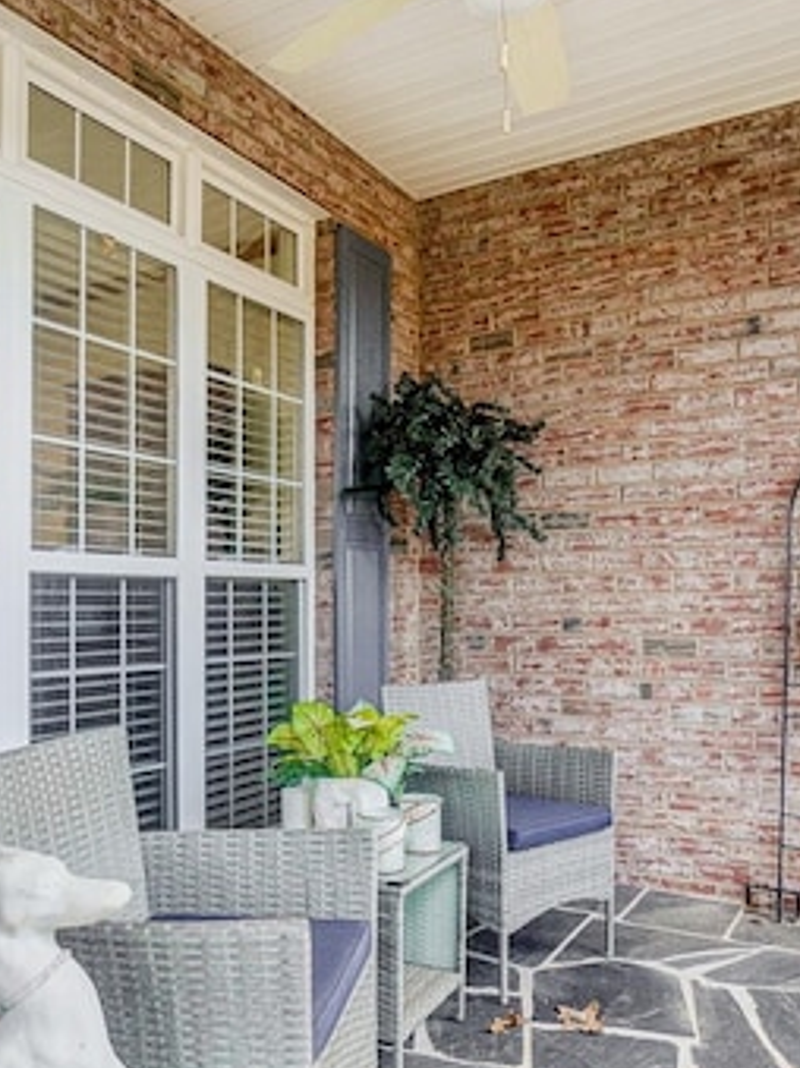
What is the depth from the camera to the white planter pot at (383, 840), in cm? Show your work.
Opposite edges: (386, 809), (385, 875)
True size parallel to the image plane ≈ 18.6 cm
Size in the image = √((386 − 385)² + (875 − 809)²) = 66 px
Focal length ≈ 940 px
Distance from the camera = focal length × true size ÷ size in the image = 940 × 18.6 ÷ 66 = 264.9 cm
